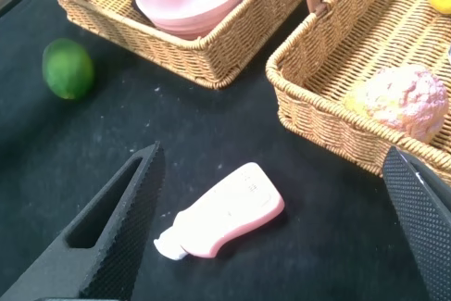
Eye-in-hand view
Listing the pink squeeze bottle located at <242, 203> and the green lemon-shaped fruit located at <67, 64> by position from left to right, someone accidentally reversed the order. Which ended up last, the green lemon-shaped fruit located at <67, 64> or the pink squeeze bottle located at <242, 203>?
(A) the green lemon-shaped fruit
(B) the pink squeeze bottle
Answer: A
Suppose a light puff of air blows the pink squeeze bottle located at <242, 203> slightly toward the camera's right. Do the pink squeeze bottle located at <242, 203> and the green lemon-shaped fruit located at <67, 64> end up further apart or closer together?
(A) further apart
(B) closer together
Answer: A
